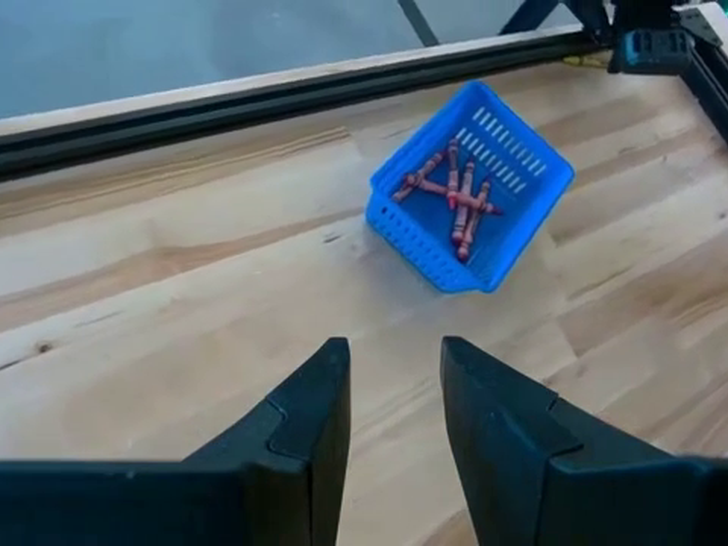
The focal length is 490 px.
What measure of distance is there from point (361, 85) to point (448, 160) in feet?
0.32

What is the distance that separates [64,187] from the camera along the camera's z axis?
1.044 feet

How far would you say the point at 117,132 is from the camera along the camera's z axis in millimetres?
331

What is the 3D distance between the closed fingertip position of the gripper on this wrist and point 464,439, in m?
0.03

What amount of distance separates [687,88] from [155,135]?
24.60 inches

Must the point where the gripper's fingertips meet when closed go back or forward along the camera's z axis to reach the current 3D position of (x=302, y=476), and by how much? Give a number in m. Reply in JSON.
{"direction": "back", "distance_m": 0.055}

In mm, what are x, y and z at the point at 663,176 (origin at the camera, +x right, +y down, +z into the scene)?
(324, -104, 535)

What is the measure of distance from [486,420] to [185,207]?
1.011 ft

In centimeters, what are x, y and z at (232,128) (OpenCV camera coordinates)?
(-10.0, -11.0, 37.3)

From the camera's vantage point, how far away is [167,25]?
4.684 ft

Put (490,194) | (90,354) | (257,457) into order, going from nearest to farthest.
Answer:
(257,457) < (90,354) < (490,194)

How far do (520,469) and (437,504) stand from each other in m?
0.29

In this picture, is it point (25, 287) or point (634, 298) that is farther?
point (634, 298)

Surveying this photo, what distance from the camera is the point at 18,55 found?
124.7cm

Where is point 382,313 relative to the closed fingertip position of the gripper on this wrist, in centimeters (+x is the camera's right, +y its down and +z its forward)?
(0.6, 1.0, 25.6)

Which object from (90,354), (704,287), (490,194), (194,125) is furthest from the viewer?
(704,287)

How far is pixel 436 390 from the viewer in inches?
14.08

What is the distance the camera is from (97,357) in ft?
0.95

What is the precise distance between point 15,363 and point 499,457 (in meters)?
0.30

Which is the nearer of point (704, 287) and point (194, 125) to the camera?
point (194, 125)

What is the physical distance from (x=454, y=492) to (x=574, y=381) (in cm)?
14.2

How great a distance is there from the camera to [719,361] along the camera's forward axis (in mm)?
465

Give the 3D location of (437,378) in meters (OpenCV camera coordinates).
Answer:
(0.054, 0.077, 0.362)

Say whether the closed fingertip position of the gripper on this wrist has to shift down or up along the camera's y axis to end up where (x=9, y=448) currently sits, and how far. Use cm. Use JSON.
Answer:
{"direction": "down", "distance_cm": 7.6}

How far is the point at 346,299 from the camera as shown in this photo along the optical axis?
0.36 metres

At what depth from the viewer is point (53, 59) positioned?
127.3 centimetres

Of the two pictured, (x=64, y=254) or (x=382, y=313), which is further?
(x=382, y=313)
